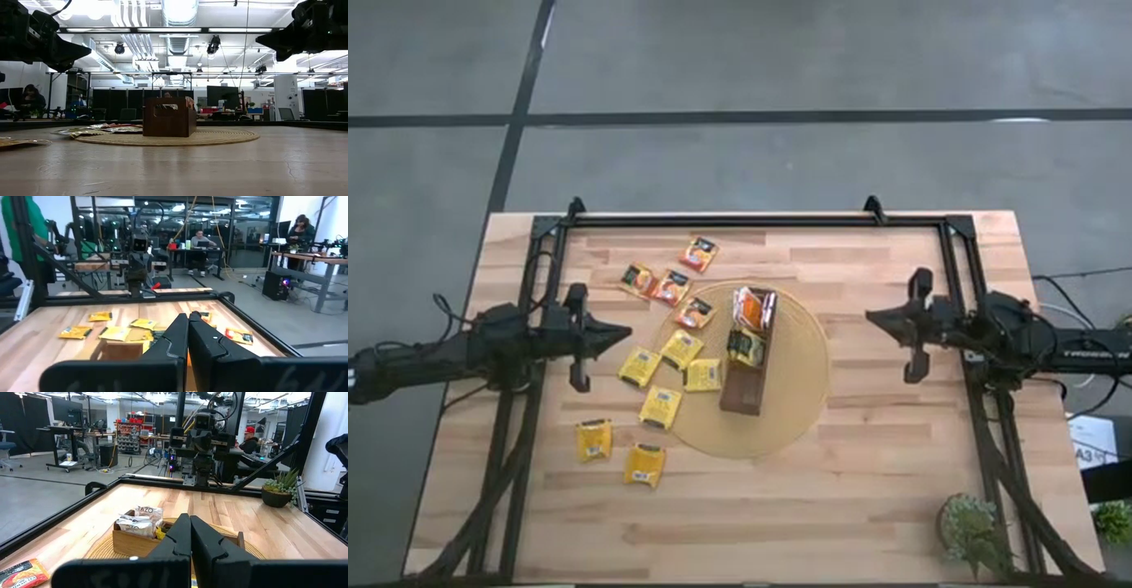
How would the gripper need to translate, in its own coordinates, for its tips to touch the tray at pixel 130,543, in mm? left 113mm, down 195mm, forward 241mm
